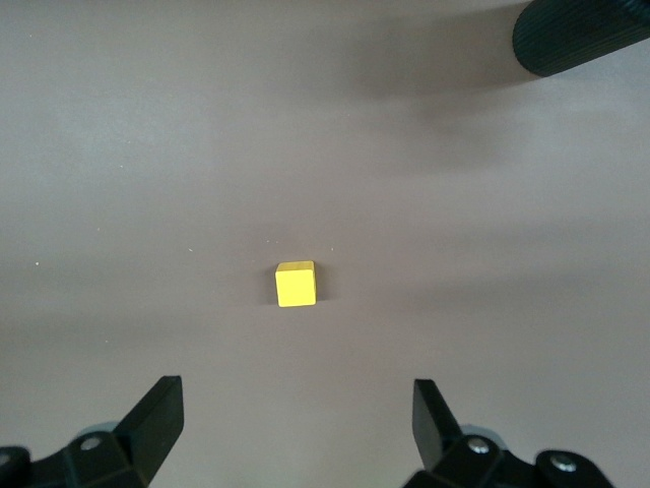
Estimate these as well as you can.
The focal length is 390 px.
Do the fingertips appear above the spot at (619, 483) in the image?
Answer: Yes.
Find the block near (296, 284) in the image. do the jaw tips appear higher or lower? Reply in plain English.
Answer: In the image, the jaw tips appear lower than the block near (296, 284).
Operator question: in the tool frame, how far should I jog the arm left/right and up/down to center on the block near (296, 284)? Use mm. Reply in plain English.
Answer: In the end effector's frame, pointing the fingers straight at the block near (296, 284) calls for a shift of 27mm to the left and 31mm down.
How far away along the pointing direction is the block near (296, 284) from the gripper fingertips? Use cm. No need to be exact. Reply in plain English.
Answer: To be level with the block near (296, 284), the gripper must still advance 35cm.
